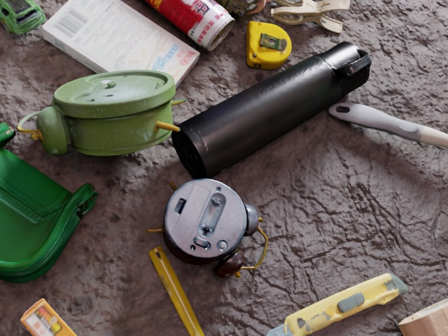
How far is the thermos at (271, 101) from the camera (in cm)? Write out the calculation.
Edge pixels: (178, 159), (370, 58)
True size across the view ≈ 24.3 cm
Apparent size = sqrt((370 - 178)^2 + (159 - 58)^2) = 217 px
Focal length ≈ 610 px
Depth = focal length * true size / apparent size = 610 * 24.3 / 217 = 68.3 cm
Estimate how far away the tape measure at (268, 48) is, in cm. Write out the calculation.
Edge pixels: (268, 23), (268, 69)
True size across the view ≈ 5.7 cm
Apparent size = 69 - 23 = 46 px
Depth = focal length * true size / apparent size = 610 * 5.7 / 46 = 75.6 cm
